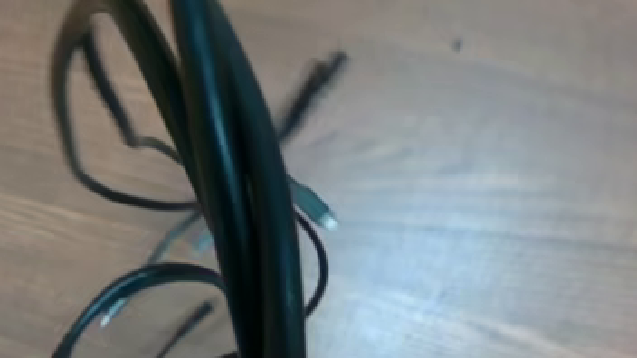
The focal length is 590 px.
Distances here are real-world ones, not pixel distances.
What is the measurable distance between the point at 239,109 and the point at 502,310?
0.46m

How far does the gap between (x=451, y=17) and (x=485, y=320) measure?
26.4 cm

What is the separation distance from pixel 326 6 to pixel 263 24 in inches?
2.29

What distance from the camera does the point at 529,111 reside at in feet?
1.70

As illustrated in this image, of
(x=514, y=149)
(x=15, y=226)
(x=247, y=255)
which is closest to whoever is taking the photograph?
(x=247, y=255)

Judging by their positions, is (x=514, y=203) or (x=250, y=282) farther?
(x=514, y=203)

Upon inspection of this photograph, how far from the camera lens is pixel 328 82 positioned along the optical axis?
0.51 m

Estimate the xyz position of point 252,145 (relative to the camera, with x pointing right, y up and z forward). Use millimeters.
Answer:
(-8, 4, 70)

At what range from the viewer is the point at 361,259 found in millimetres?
482

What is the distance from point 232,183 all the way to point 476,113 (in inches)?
18.53

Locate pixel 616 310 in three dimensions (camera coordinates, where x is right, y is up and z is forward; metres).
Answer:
(0.243, -0.108, 0.486)

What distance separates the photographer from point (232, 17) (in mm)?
520

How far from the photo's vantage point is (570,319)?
0.48m

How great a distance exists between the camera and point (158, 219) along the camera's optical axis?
0.48 meters

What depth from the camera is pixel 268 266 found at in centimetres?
7.0

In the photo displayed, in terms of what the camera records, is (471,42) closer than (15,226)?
No

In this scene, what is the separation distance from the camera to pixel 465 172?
50.3 centimetres
